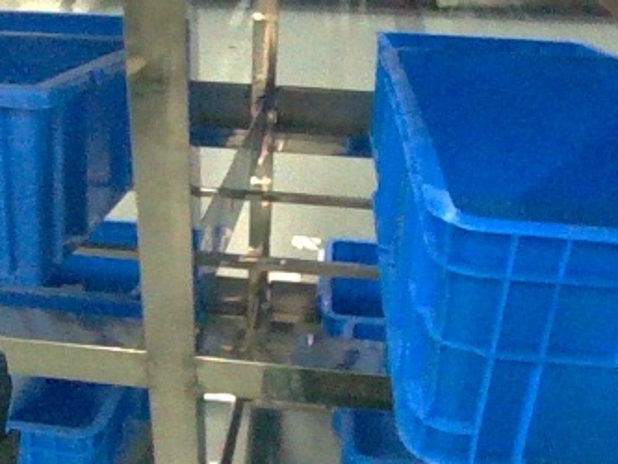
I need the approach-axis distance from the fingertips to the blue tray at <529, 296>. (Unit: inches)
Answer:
9.0
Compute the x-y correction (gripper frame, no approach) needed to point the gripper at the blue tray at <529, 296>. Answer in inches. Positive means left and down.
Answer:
(-5.2, 6.6)
